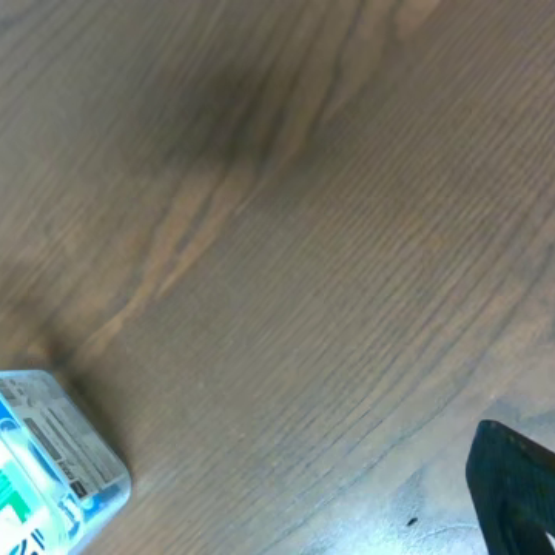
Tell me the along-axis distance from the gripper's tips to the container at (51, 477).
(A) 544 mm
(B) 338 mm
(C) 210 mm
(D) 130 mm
D
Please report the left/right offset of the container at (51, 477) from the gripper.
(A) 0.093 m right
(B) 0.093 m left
B
